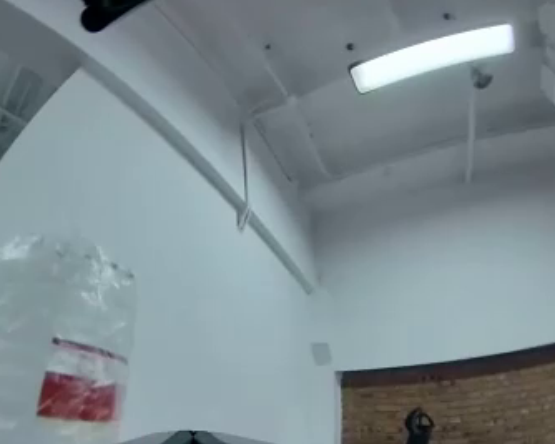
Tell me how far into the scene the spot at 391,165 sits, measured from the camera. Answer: Around 233.0 centimeters
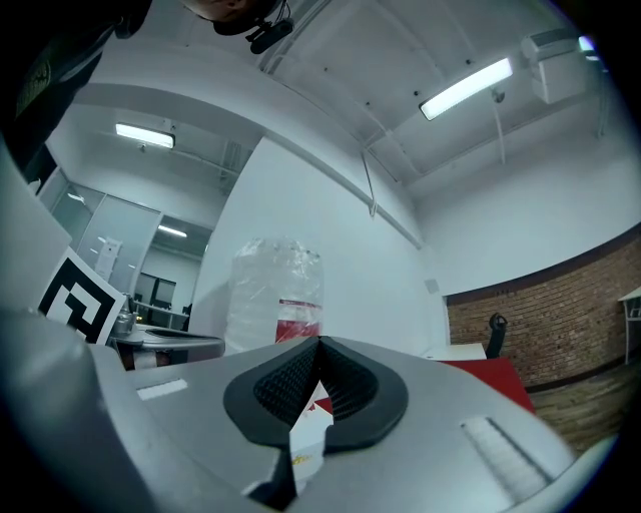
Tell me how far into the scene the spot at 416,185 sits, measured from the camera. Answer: Around 188.2 centimeters
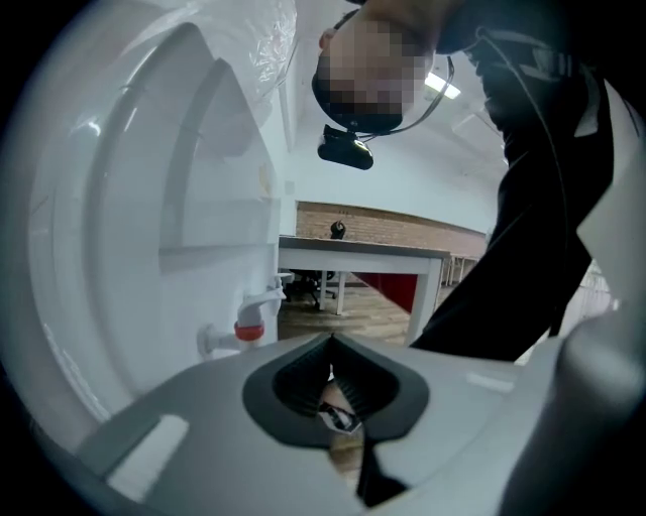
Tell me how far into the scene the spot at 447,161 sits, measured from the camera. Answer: Around 228.0 centimeters
